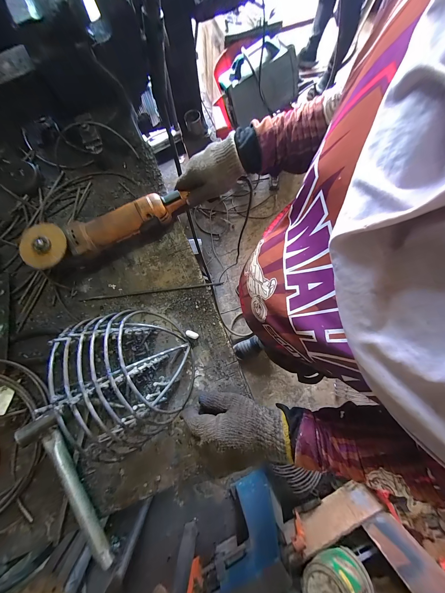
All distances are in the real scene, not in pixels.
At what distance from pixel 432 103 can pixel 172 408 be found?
0.455 metres

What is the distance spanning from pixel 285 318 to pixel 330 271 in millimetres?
82

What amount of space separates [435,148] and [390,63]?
0.286 ft

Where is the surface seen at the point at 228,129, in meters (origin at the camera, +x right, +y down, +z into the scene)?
(0.034, -0.940, 1.206)

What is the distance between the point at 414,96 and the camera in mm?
128

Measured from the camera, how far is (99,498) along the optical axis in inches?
14.19

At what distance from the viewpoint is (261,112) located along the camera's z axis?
118.6cm

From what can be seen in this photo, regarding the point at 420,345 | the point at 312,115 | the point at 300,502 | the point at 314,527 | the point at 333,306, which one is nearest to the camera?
the point at 420,345

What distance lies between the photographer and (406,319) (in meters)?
0.144

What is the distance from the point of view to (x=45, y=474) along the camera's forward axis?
36.9 centimetres

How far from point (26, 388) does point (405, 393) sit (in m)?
0.554

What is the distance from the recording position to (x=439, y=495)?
226 millimetres

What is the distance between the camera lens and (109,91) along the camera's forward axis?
0.424m

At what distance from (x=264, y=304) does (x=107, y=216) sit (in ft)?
1.080

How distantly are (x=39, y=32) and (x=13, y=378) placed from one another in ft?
1.875

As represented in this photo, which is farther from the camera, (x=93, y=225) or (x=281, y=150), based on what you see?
(x=93, y=225)

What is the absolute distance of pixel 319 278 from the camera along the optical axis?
22.5 centimetres

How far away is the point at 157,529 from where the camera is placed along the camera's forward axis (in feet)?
3.755

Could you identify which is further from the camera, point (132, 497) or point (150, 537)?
point (150, 537)

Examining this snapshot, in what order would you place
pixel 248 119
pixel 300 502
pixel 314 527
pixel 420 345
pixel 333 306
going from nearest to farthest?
pixel 420 345, pixel 333 306, pixel 314 527, pixel 300 502, pixel 248 119

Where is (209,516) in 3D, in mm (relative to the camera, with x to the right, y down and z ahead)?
(-71, 1163, 1132)

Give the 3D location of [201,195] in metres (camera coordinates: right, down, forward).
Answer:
(-0.039, -0.188, 0.400)
